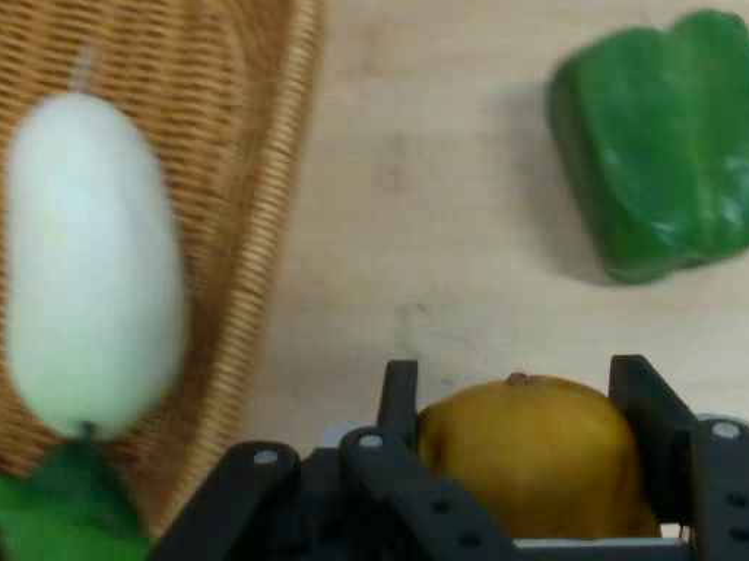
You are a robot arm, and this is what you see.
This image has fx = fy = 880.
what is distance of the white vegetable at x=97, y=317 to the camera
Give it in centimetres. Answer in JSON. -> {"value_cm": 29.3}
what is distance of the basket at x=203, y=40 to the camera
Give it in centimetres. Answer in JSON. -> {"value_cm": 36.2}
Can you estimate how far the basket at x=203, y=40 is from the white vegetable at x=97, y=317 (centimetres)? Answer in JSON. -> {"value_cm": 13.4}
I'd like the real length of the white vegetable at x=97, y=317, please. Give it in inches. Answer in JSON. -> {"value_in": 4.7}
